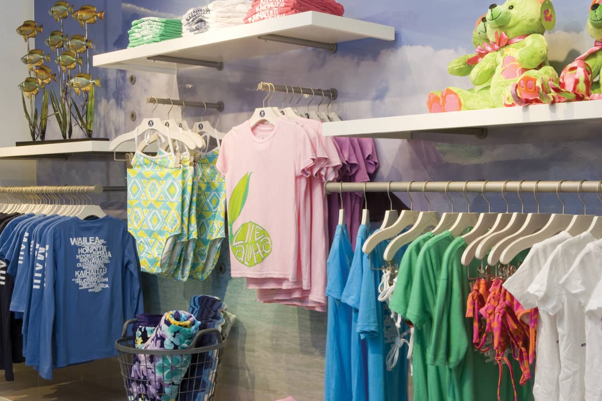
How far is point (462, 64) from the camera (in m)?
2.479
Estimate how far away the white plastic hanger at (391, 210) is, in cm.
253.1
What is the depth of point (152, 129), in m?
3.354
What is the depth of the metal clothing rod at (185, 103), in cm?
352.7
